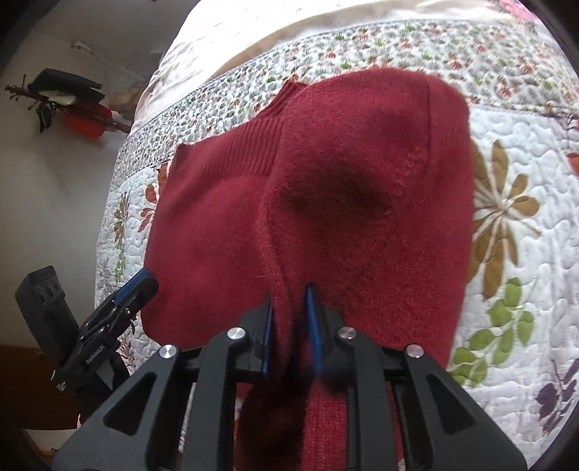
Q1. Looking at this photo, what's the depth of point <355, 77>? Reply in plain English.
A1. I'd estimate 109 mm.

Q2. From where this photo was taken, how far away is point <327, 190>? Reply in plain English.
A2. Close to 112 mm.

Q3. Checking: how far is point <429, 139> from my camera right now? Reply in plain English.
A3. Maybe 99 mm.

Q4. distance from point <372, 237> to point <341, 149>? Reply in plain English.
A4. I get 48 mm.

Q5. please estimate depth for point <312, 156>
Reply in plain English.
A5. 109 mm from the camera.

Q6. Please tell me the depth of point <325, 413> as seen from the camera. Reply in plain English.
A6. Depth: 85 mm.

